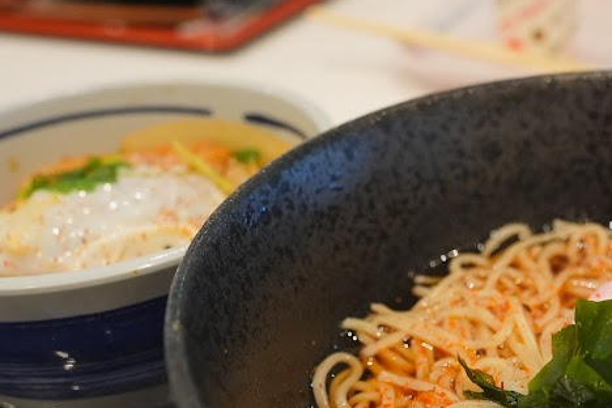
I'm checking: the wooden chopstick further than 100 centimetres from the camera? No.
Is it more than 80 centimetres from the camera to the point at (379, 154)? No.
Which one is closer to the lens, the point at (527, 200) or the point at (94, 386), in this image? The point at (94, 386).
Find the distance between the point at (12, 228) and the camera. Approx. 36.3 centimetres.
